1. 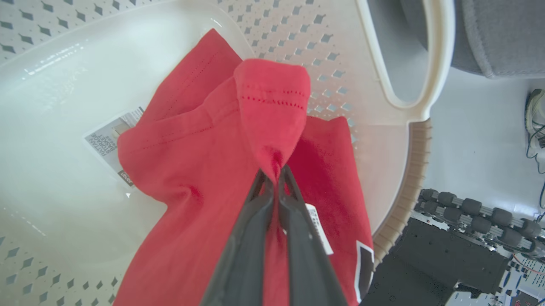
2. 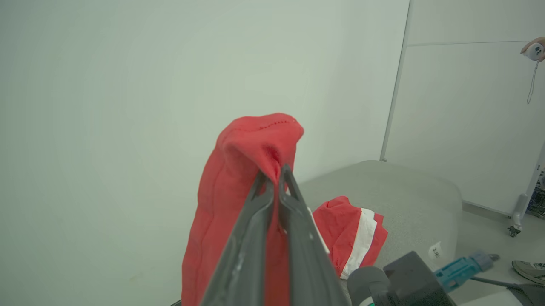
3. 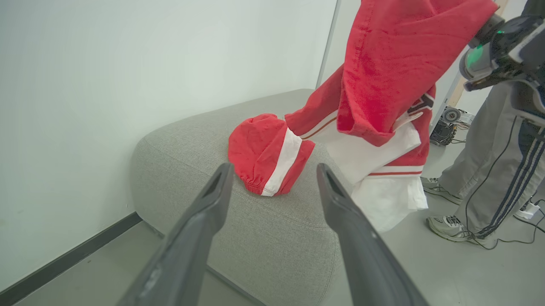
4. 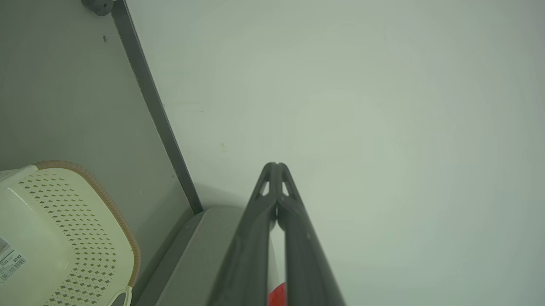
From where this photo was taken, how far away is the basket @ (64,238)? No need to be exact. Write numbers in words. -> Three hundred sixteen millimetres
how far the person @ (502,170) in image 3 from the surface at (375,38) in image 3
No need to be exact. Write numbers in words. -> Nine hundred thirty-one millimetres
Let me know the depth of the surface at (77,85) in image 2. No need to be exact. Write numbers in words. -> Three hundred sixty-two millimetres
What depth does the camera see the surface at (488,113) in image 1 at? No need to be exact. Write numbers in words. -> Six hundred eighteen millimetres
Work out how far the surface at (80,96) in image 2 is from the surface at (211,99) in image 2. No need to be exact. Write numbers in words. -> Two hundred seventy-four millimetres
